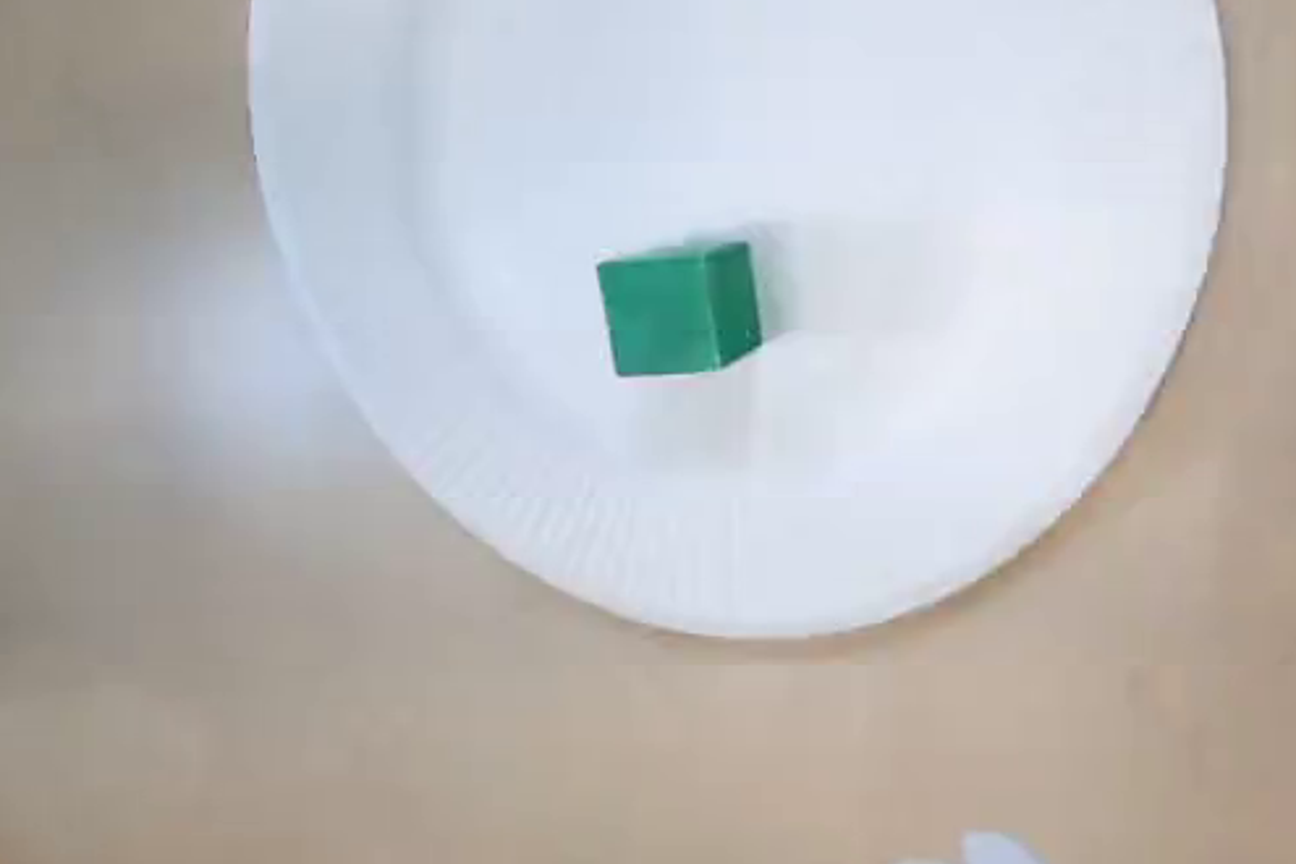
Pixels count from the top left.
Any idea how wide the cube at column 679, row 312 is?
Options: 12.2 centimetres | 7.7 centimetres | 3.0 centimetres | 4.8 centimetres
3.0 centimetres
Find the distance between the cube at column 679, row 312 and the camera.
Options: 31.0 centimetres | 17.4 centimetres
17.4 centimetres
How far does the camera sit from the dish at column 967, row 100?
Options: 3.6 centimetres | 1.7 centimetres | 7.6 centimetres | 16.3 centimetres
16.3 centimetres
